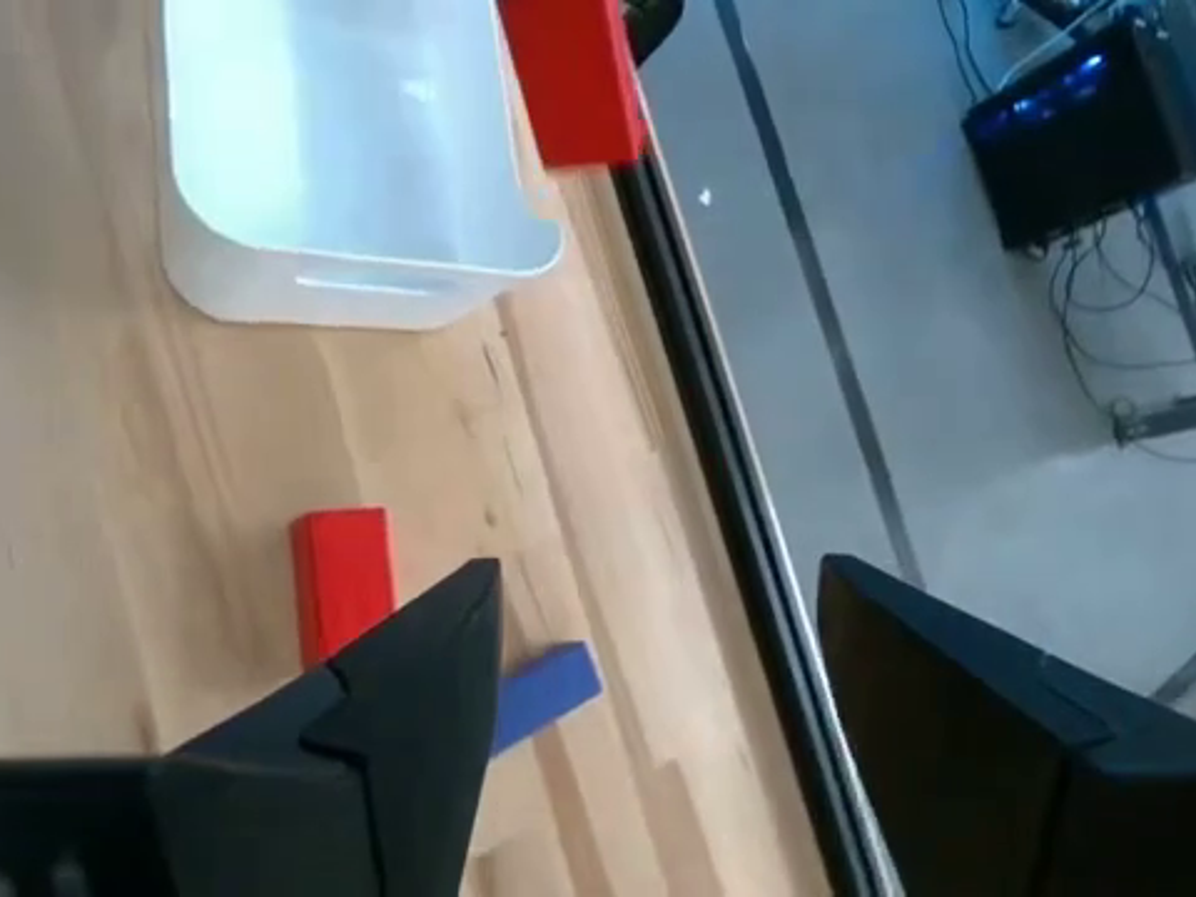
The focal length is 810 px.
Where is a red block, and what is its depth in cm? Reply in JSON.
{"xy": [337, 536], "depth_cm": 29.2}
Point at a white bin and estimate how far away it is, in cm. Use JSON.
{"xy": [347, 220], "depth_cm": 35.5}
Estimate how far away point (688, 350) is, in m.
0.434
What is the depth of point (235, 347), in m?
0.316
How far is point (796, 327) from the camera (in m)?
1.932
